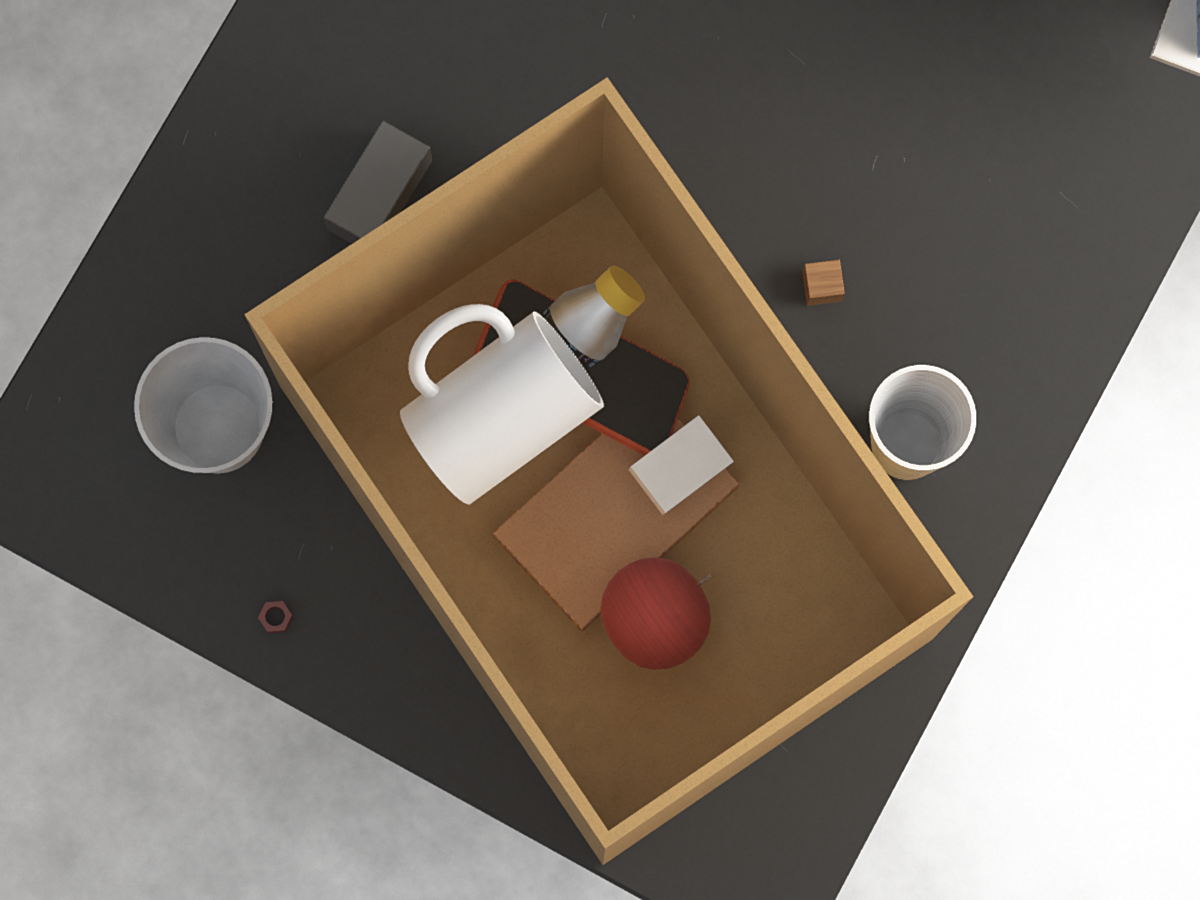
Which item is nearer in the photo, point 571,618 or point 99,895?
point 571,618

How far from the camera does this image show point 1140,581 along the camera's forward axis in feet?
9.10

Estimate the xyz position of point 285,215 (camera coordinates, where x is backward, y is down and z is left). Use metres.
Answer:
(-2.079, -0.157, 0.210)

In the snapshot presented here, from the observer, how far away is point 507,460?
1.88 metres

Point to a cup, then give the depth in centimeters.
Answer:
[203, 406], 205.2 centimeters

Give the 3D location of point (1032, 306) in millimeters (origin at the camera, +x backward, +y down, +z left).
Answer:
(-2071, -96, -288)

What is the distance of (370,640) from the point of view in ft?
6.66

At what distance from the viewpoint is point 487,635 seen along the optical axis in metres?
2.03

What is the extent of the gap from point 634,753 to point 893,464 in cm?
25.2

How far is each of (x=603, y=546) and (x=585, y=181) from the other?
24.0cm

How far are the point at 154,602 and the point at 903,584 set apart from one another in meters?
0.49

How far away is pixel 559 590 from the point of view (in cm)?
201.3

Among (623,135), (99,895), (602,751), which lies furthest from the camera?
(99,895)

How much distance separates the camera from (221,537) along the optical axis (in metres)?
2.04

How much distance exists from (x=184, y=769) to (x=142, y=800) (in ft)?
0.15

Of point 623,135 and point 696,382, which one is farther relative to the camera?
point 696,382

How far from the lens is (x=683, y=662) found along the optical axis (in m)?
1.98

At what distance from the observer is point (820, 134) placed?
6.860 feet

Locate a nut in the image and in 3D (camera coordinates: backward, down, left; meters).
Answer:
(275, 606), at (-2.023, 0.102, 0.211)
